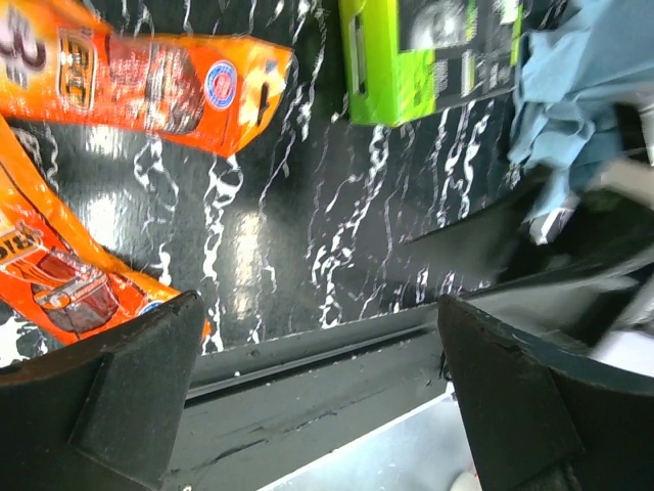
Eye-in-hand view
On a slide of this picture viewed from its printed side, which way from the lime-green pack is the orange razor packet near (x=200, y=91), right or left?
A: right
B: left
B: left

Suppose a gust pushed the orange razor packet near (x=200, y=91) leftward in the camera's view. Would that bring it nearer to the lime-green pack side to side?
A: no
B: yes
A: no

